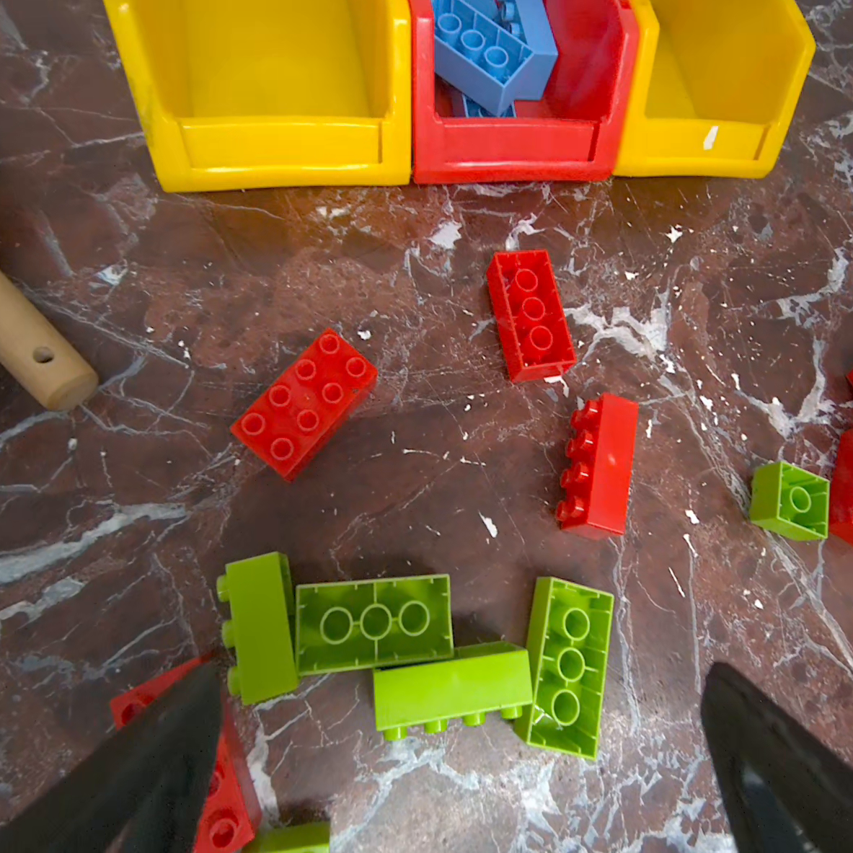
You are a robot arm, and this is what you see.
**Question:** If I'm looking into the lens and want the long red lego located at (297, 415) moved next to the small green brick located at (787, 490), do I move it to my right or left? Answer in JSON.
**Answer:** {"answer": "left"}

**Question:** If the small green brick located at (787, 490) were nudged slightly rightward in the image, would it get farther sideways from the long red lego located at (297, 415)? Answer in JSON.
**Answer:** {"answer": "yes"}

